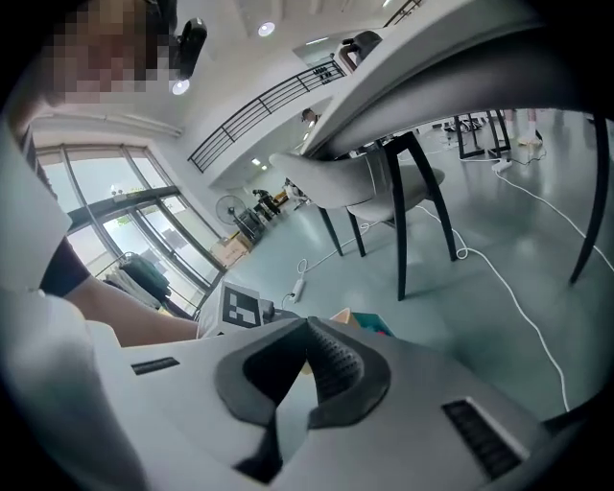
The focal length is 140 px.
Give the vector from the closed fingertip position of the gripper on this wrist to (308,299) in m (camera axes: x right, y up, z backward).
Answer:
(0.004, -0.308, -0.861)

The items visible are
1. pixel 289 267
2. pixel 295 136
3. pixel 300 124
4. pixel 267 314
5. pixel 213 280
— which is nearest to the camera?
pixel 267 314

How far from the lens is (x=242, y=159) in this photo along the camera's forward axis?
13.818 feet

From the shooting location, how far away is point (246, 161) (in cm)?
466.6

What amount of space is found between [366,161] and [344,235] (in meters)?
1.030

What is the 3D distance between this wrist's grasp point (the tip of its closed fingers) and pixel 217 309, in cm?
9.3

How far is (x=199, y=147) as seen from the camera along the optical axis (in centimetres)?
352.1

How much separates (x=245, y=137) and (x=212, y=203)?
228.5 centimetres

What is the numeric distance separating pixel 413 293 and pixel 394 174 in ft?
1.767

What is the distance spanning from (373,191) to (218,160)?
5.303 meters

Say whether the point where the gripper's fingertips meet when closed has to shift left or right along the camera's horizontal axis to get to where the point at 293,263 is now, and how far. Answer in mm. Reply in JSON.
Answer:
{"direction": "left", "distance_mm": 161}

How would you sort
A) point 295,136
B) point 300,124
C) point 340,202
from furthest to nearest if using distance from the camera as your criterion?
point 295,136
point 300,124
point 340,202

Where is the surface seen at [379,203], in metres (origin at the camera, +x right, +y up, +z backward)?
(0.229, 0.142, -0.434)

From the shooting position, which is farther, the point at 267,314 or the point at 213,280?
the point at 213,280

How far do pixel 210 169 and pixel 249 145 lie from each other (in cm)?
150.3

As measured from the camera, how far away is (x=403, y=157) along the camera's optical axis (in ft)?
6.808

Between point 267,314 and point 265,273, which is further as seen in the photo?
point 265,273

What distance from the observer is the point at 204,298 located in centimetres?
231.0

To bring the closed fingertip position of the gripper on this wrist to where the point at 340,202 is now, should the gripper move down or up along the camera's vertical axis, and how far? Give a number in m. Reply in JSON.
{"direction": "up", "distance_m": 0.187}

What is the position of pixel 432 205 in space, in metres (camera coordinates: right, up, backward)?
(0.903, 0.306, -0.856)

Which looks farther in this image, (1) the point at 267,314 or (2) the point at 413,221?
(2) the point at 413,221

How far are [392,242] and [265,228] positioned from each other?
413.2 cm

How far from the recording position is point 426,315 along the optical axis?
461 millimetres

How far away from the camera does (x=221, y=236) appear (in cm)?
383.0

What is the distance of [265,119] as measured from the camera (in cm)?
347.2

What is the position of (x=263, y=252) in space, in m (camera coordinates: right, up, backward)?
(-0.818, -0.096, -2.537)

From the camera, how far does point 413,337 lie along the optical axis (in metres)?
0.433
